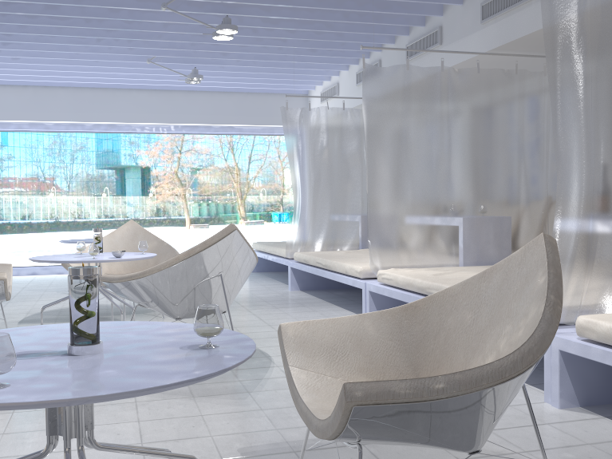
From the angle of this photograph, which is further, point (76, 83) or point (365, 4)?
point (76, 83)

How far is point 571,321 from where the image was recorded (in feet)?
9.68

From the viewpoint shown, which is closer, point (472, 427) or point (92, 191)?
point (472, 427)

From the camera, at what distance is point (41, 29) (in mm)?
6477

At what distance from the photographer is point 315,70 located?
8644mm

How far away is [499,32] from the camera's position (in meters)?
5.18

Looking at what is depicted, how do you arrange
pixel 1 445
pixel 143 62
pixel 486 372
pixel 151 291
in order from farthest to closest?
pixel 143 62 → pixel 151 291 → pixel 1 445 → pixel 486 372

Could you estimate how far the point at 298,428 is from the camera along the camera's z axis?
2.70 m

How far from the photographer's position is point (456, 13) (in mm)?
5809

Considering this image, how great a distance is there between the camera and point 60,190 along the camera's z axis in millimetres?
10916

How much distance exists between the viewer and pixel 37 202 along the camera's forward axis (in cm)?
1083

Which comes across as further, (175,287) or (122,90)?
(122,90)

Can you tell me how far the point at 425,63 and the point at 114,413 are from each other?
4.53m

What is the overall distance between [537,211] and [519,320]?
3.76m

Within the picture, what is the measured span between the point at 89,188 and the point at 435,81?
7281mm

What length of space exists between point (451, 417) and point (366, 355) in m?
0.67

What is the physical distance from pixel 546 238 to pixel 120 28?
5248 mm

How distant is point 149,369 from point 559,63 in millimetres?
2315

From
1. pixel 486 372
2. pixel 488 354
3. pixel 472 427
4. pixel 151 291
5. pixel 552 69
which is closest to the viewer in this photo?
pixel 486 372

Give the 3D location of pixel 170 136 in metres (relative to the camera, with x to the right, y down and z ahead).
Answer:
(-2.17, -1.48, 11.35)

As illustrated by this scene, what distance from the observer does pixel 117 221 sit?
11158 mm

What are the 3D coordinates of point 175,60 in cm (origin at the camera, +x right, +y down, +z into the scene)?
(-144, -187, 784)

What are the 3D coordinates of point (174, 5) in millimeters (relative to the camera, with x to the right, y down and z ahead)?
(-1071, -1823, 5766)
